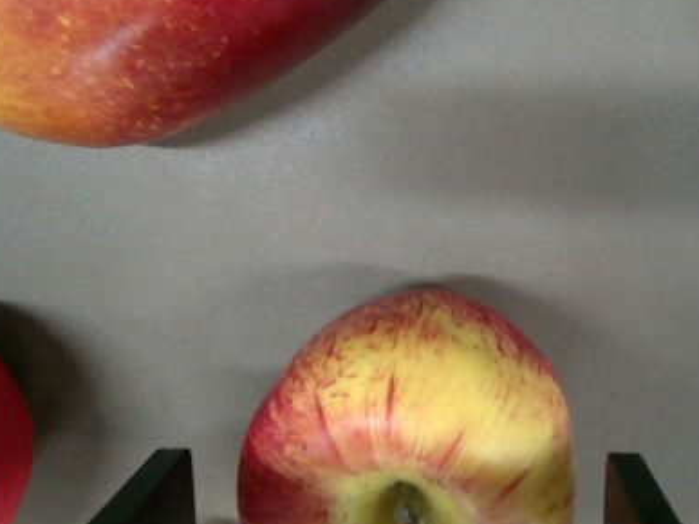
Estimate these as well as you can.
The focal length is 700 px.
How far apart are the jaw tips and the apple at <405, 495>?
0.025 meters.
